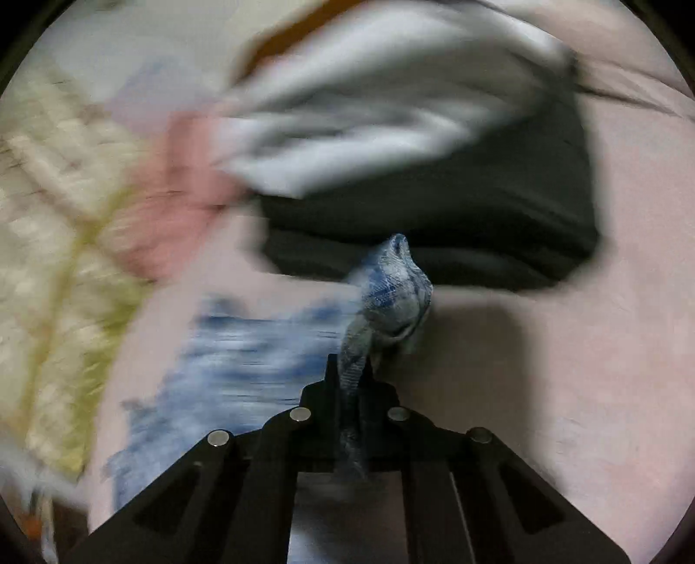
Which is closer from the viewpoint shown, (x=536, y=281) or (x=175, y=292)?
(x=536, y=281)

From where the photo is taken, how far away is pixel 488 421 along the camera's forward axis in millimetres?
94

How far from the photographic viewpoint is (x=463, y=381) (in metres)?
0.11

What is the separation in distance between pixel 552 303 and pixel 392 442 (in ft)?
0.33

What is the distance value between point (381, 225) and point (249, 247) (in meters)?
0.30

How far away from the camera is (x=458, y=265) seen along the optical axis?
5.11 inches

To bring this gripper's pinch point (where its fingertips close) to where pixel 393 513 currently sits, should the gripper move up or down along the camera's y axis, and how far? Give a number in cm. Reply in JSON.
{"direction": "down", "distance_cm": 6.5}

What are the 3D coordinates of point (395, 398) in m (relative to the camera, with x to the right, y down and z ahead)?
(0.017, 0.038, 0.088)

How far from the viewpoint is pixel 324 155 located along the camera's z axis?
126 mm

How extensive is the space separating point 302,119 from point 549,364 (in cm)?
17.1

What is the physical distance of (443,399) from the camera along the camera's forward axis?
0.369ft

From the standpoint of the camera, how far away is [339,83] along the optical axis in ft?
0.34

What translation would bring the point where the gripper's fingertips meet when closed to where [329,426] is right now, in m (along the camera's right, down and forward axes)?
(-0.006, 0.005, -0.053)

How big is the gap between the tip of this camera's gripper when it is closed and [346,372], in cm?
3.0

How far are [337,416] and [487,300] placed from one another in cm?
9.6

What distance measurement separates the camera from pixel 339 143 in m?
0.12

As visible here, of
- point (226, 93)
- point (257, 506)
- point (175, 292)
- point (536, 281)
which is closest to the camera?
point (257, 506)

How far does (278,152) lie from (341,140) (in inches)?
1.48

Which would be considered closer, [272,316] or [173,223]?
[272,316]

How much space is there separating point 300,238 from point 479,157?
4.94 inches

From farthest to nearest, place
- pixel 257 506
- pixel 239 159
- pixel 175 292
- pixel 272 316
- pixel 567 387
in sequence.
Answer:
pixel 175 292 > pixel 272 316 > pixel 239 159 > pixel 567 387 > pixel 257 506

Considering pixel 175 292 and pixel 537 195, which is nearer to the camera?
pixel 537 195

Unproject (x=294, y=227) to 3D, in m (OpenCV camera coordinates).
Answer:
(-0.036, -0.044, 0.178)

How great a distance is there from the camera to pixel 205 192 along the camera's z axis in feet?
1.86

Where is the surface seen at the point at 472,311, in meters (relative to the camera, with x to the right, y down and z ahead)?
(0.066, 0.010, 0.129)

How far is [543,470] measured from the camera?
66 millimetres

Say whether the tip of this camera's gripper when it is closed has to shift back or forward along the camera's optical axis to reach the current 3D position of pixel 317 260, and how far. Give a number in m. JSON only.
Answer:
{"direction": "forward", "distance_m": 0.044}
